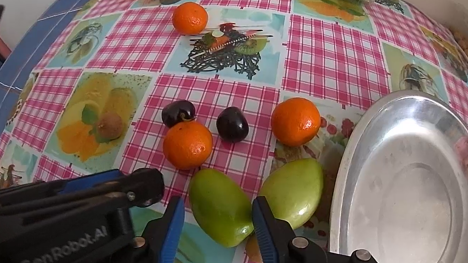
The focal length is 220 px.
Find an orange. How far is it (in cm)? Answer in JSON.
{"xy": [295, 119], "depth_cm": 14.0}
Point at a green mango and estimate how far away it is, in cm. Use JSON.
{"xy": [220, 206], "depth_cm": 12.5}
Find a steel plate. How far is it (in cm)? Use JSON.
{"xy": [383, 197], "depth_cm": 13.6}
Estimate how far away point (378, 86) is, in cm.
17.5
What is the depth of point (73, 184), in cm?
11.8
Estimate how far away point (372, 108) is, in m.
0.133
